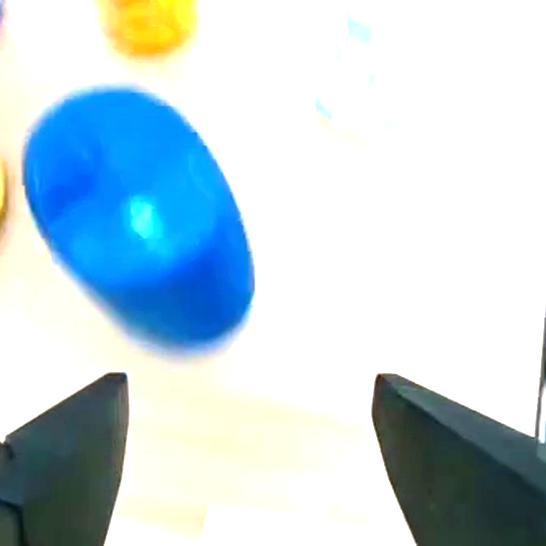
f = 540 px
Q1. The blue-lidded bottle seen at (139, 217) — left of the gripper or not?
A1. Yes

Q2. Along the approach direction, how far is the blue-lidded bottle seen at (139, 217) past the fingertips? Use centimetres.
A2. 1.0

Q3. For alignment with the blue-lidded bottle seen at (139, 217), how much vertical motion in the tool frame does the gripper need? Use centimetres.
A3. 3.4 up

